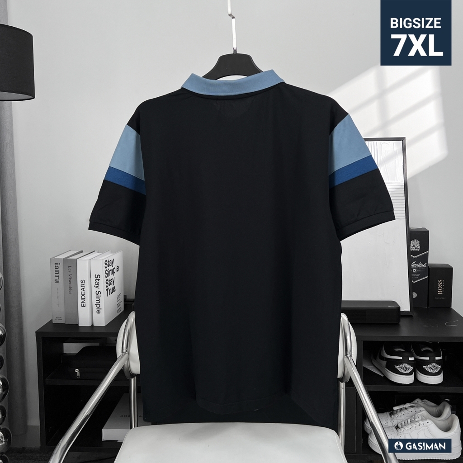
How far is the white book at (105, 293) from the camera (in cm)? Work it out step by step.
Edge pixels: (106, 255), (108, 323)
True size: about 23.1 cm
Size in pixels = sqrt((108 - 106)^2 + (323 - 255)^2) = 68 px
Focal length: about 460 px
Depth = focal length * true size / size in pixels = 460 * 23.1 / 68 = 156.3 cm
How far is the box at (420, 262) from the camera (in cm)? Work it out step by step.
Edge pixels: (419, 227), (419, 307)
True size: about 29.8 cm
Size in pixels = 307 - 227 = 80 px
Depth = focal length * true size / size in pixels = 460 * 29.8 / 80 = 171.3 cm
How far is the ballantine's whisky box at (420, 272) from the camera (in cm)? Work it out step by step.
Edge pixels: (419, 227), (419, 307)
True size: about 29.7 cm
Size in pixels = 307 - 227 = 80 px
Depth = focal length * true size / size in pixels = 460 * 29.7 / 80 = 170.8 cm
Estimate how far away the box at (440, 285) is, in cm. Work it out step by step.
Edge pixels: (440, 263), (440, 307)
True size: about 16.3 cm
Size in pixels = 307 - 263 = 44 px
Depth = focal length * true size / size in pixels = 460 * 16.3 / 44 = 170.4 cm
